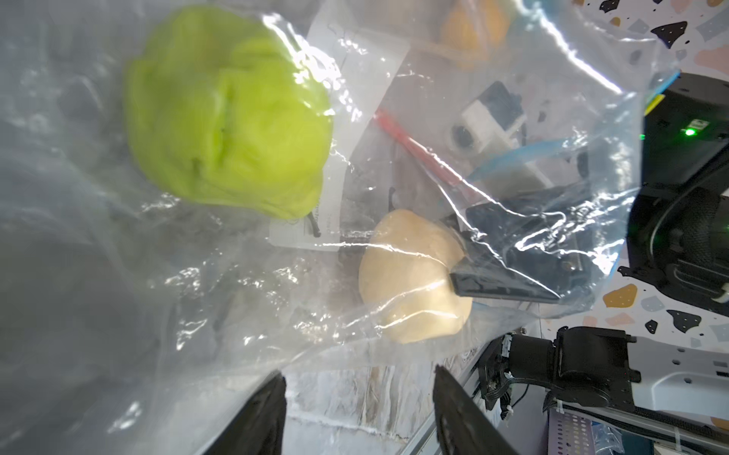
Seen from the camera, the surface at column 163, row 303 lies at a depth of 11.2 centimeters.
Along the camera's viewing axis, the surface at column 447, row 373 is 8.8 centimeters out.
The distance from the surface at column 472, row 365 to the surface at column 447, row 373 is 30.7 centimeters.
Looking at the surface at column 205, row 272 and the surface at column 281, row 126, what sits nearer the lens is the surface at column 281, row 126.
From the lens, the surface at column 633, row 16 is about 49.1 centimeters away.
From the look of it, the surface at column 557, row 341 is 36.6 centimeters from the camera.
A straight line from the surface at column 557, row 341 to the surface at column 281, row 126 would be 45.4 centimeters long.
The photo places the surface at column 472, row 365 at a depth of 34.5 centimeters.
